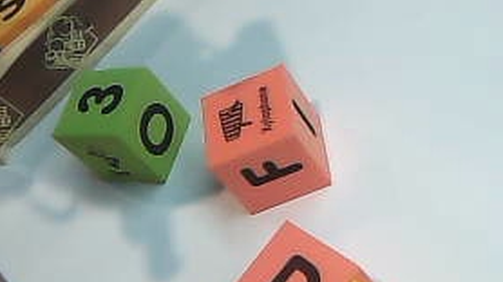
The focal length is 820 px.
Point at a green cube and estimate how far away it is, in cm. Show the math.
Position in the image: (120, 123)
Edge pixels: (69, 99), (179, 146)
Apparent size = √((179 − 69)² + (146 − 99)²) = 120 px
Physical size ≈ 7.0 cm
Depth = focal length × physical size ÷ apparent size = 820 × 7.0 ÷ 120 = 47.8 cm
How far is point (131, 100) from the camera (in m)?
0.476
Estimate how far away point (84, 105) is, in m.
0.490
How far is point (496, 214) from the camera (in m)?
0.407
